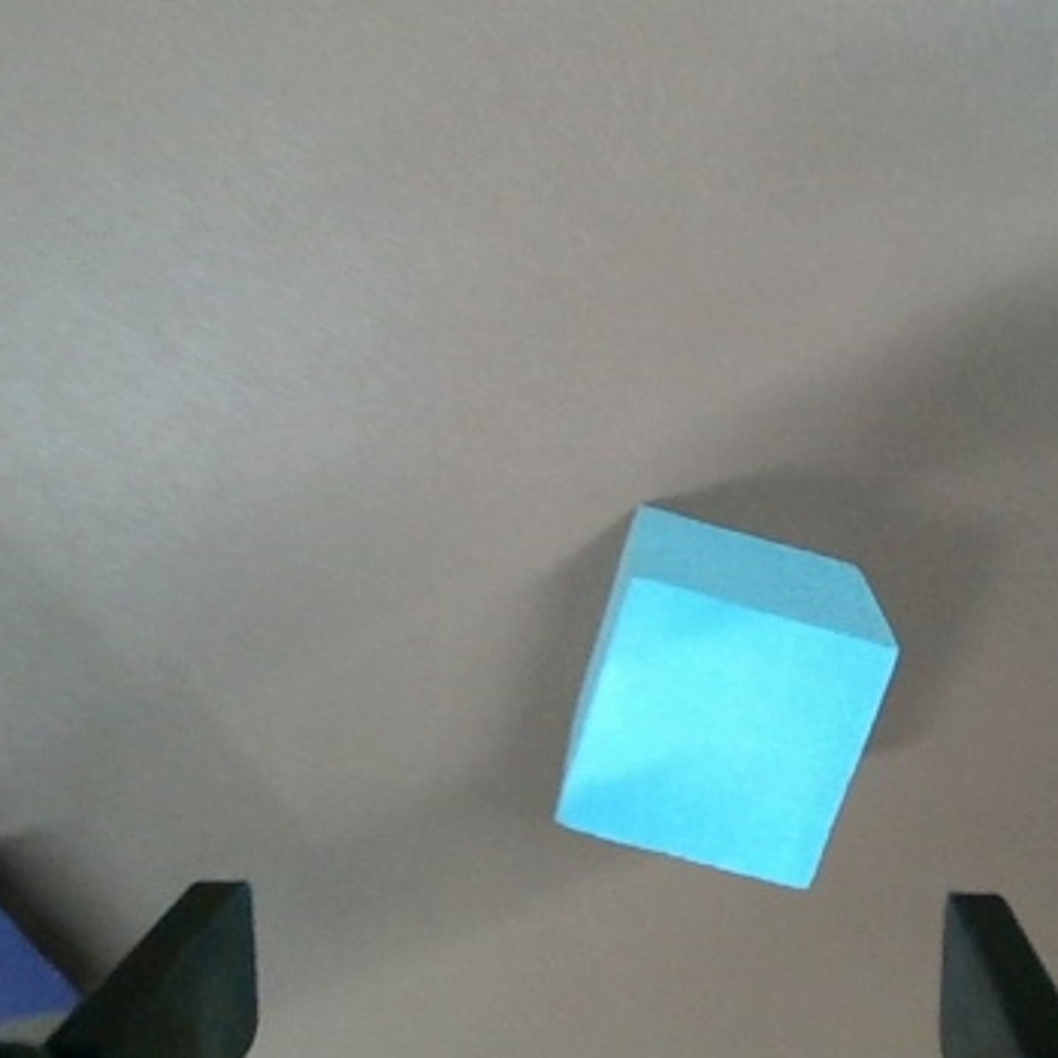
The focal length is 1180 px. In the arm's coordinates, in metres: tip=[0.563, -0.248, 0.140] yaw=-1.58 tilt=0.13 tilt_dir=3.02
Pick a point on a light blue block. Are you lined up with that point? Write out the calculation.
Light blue block: at (742, 663)
Spot straight below the gripper: (632, 709)
Gap right in the picture: about 0.024 m
Gap up in the picture: about 0.009 m
Picture right, in the arm's axes = (cos(yaw), sin(yaw)) = (cos(-1.58), sin(-1.58)) = (-0.009, -1.000)
Picture up, in the arm's axes = (-sin(yaw), cos(yaw)) = (1.000, -0.009)
Move = gap right * picture right + gap up * picture up = 0.024 * (-0.009, -1.000) + 0.009 * (1.000, -0.009) = (0.009, -0.024) m
Goal = tip + move = (0.563, -0.248) + (0.009, -0.024) = (0.572, -0.272) m
Length of the move = sqrt(0.009^2 + (-0.024)^2) = 0.026 m
Lined up (within 0.02 m)? 0.026 >= 0.02, so no
